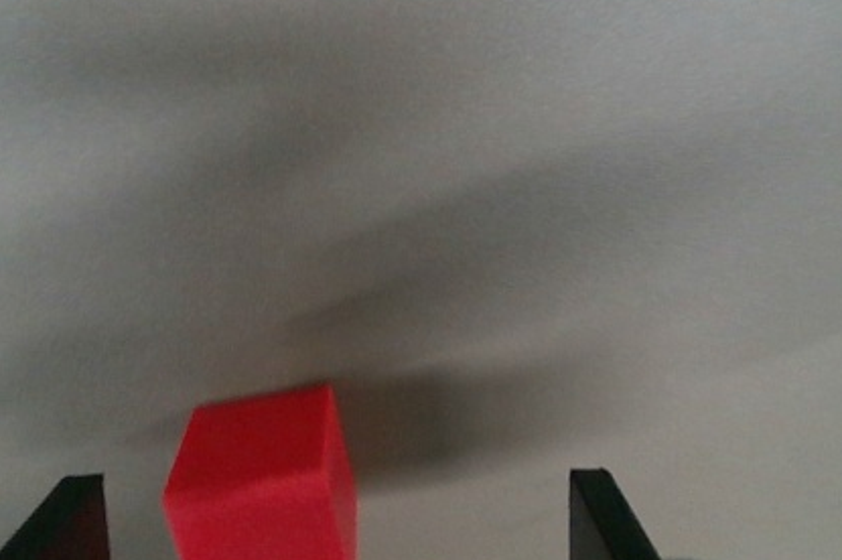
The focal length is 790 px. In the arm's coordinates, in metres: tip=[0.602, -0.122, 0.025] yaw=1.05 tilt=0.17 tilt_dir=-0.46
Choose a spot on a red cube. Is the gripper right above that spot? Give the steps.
Red cube: pixel (260, 512)
Going straight down, the gripper lands at: (338, 485)
Error right in the picture ≈ -0.015 m
Error up in the picture ≈ -0.003 m
Picture right, in the arm's axes = (cos(yaw), sin(yaw)) = (cos(1.05), sin(1.05)) = (0.498, 0.867)
Picture up, in the arm's axes = (-sin(yaw), cos(yaw)) = (-0.867, 0.498)
Move = error right × picture right + error up × picture up = -0.015 × (0.498, 0.867) + (-0.003) × (-0.867, 0.498) = (-0.005, -0.014) m
Target = tip + move = (0.602, -0.122) + (-0.005, -0.014) = (0.597, -0.136) m
Length of the move = √((-0.005)² + (-0.014)²) = 0.015 m
Lined up (within 0.02 m)? 0.015 < 0.02, so yes
